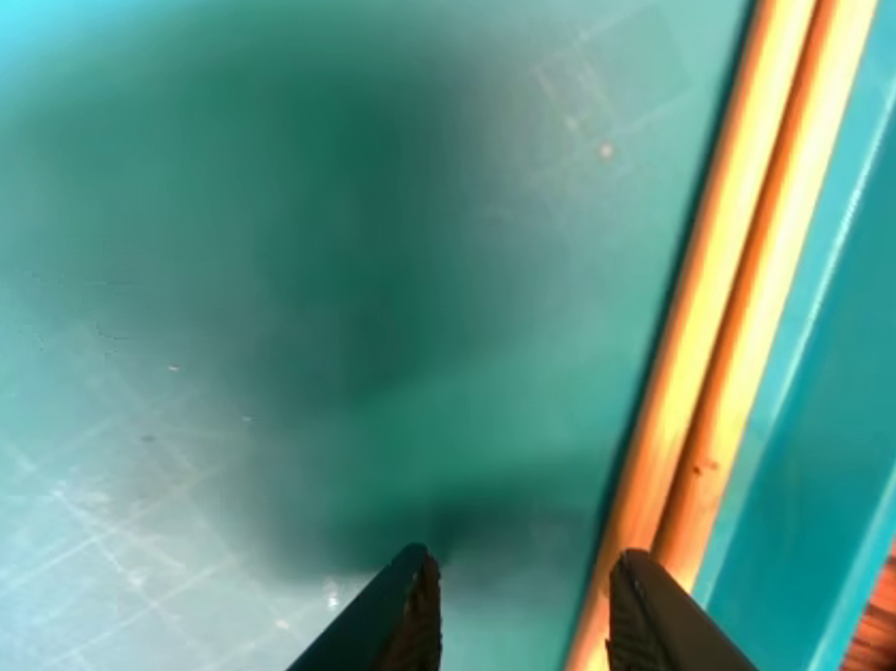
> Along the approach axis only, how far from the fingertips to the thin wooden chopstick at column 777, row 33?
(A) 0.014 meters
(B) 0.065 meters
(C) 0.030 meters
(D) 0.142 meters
(C) 0.030 meters
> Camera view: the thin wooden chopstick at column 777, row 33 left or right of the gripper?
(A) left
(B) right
(B) right
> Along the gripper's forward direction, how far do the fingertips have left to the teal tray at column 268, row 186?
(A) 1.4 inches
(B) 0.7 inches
(B) 0.7 inches
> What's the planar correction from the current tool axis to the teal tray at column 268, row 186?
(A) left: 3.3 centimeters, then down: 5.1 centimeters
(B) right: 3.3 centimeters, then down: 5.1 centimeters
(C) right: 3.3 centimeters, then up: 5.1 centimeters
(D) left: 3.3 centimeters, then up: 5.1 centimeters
(D) left: 3.3 centimeters, then up: 5.1 centimeters
